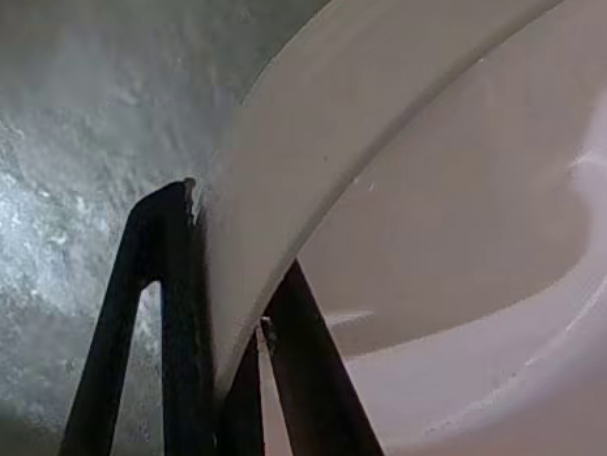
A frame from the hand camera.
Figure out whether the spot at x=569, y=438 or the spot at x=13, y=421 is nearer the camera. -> the spot at x=569, y=438
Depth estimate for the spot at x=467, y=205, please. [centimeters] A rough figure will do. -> 17 cm
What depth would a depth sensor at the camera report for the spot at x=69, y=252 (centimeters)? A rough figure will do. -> 42 cm
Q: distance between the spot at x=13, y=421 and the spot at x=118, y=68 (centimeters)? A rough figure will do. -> 20 cm
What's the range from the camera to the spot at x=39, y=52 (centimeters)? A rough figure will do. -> 38 cm
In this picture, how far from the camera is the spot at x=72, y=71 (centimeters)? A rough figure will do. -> 39 cm
